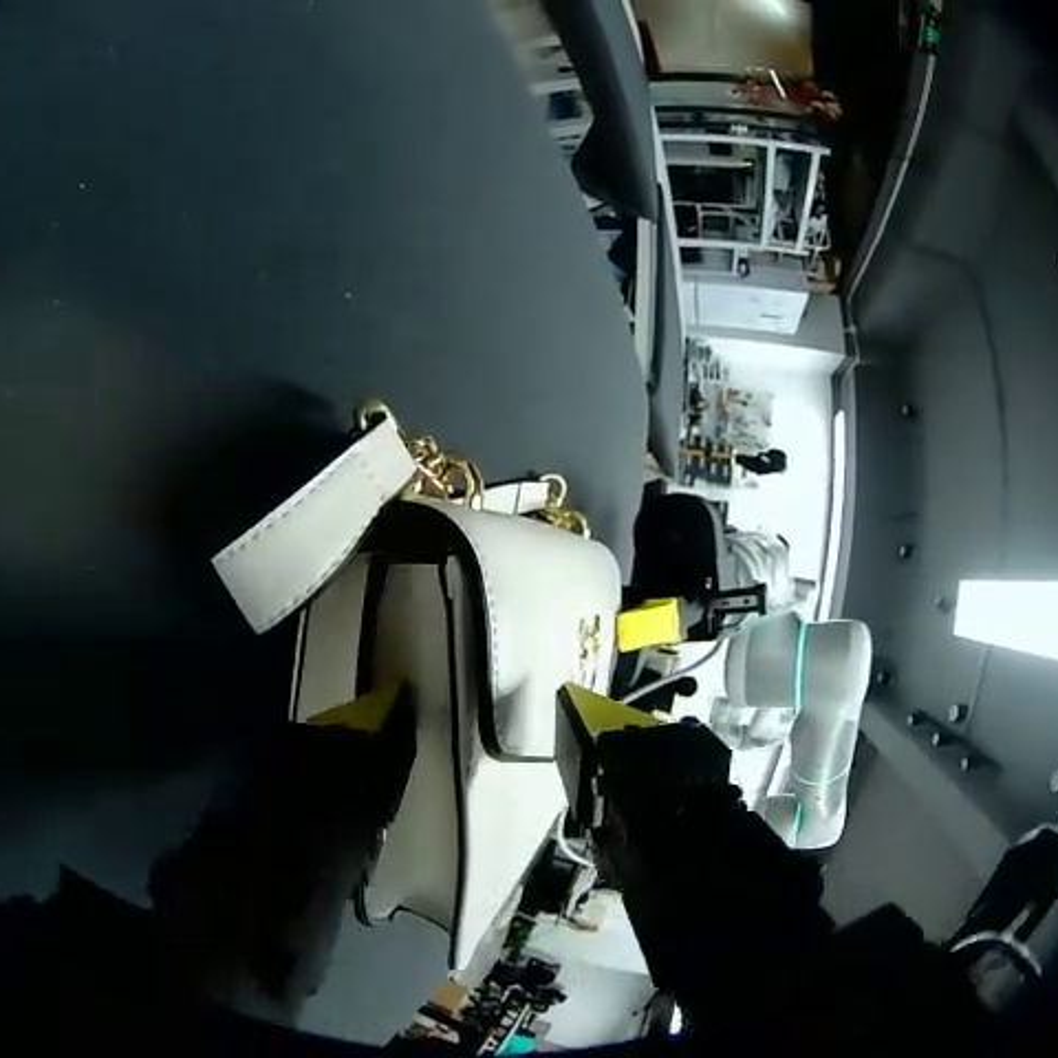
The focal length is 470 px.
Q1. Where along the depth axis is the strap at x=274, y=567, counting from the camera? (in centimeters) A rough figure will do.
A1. The strap at x=274, y=567 sits about 8 centimeters away.

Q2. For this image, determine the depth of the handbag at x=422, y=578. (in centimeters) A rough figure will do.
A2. Roughly 10 centimeters.

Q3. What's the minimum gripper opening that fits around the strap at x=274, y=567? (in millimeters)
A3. Maybe 17 millimeters.

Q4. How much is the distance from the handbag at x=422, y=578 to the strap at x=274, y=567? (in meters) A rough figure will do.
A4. 0.03 meters or so.

